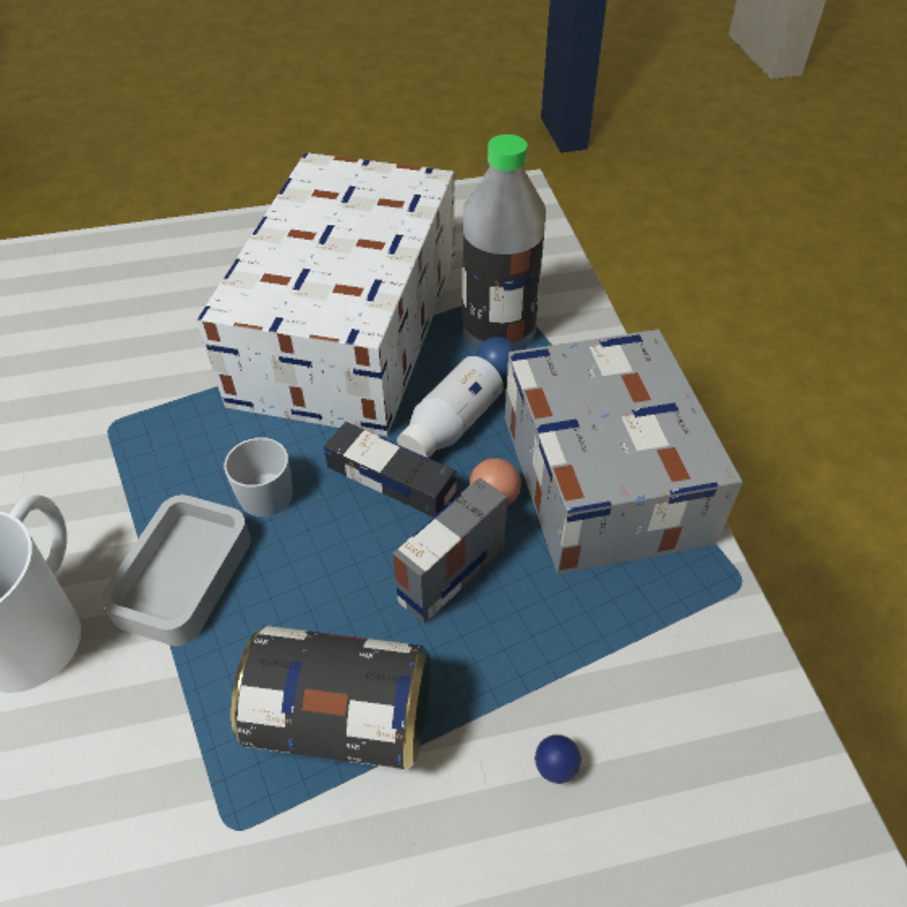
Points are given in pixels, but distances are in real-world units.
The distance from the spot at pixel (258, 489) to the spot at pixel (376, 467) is 91 mm.
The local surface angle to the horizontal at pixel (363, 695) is 19°.
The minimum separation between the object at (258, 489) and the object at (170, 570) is 11 mm.
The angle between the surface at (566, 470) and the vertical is 90°.
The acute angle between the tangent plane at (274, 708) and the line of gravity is 49°.
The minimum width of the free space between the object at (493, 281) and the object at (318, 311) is 31 mm.
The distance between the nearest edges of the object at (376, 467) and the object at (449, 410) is 4 mm.
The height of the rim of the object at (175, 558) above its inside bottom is 18 mm.
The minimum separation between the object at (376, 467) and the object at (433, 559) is 31 mm.
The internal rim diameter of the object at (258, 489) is 45 mm.
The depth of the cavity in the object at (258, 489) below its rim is 41 mm.
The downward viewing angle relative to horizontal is 50°.
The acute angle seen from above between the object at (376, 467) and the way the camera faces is 60°.
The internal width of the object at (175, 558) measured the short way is 55 mm.
